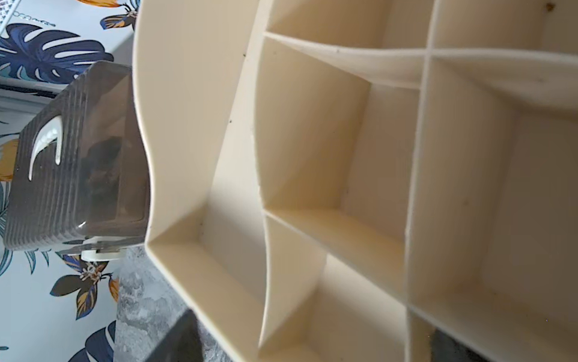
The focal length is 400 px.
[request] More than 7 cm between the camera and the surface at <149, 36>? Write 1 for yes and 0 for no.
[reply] 1
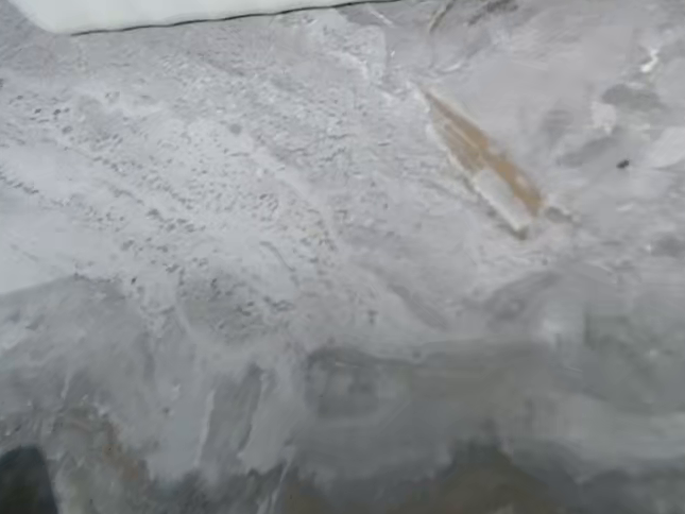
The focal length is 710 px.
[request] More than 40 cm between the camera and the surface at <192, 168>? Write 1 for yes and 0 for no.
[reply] 0
